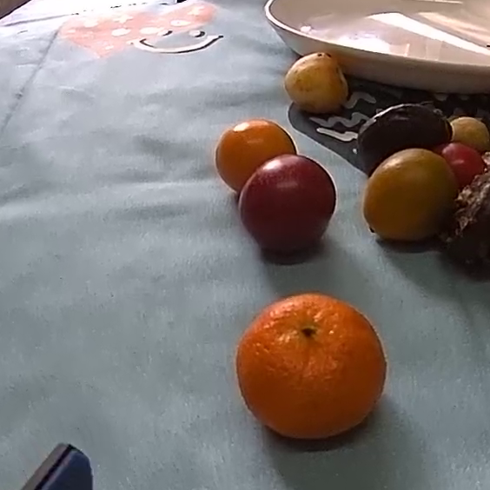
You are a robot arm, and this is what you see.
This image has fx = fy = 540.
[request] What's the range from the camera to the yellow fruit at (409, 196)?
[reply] 20.9 cm
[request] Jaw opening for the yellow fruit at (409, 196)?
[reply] 3.8 cm
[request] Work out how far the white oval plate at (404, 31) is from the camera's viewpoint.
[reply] 41.6 cm
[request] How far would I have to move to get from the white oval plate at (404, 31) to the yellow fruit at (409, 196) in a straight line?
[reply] 28.3 cm
